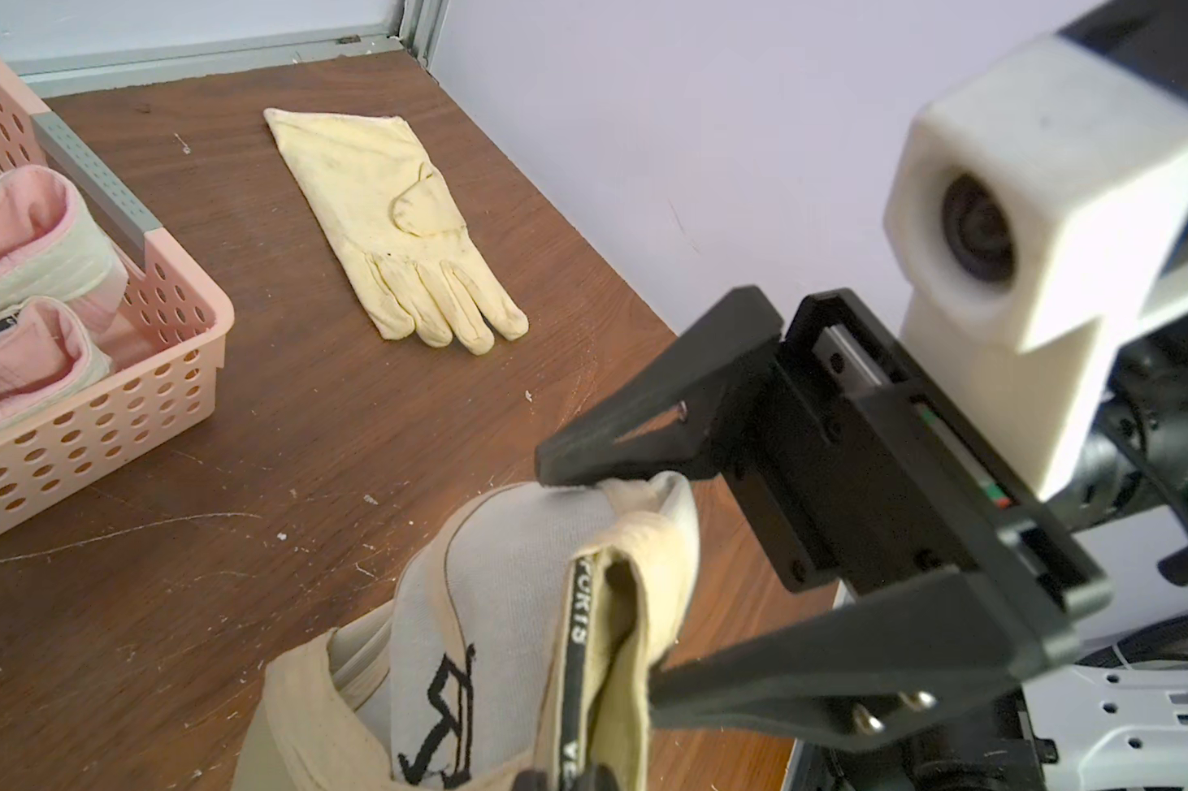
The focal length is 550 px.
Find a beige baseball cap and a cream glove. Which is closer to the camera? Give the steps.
Beige baseball cap: at (412, 706), depth ≈ 16.5 cm
Cream glove: at (375, 188), depth ≈ 48.5 cm
Comparison: 16.5 < 48.5
Closer: beige baseball cap
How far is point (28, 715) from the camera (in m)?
0.25
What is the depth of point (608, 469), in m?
0.16
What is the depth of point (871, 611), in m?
0.12
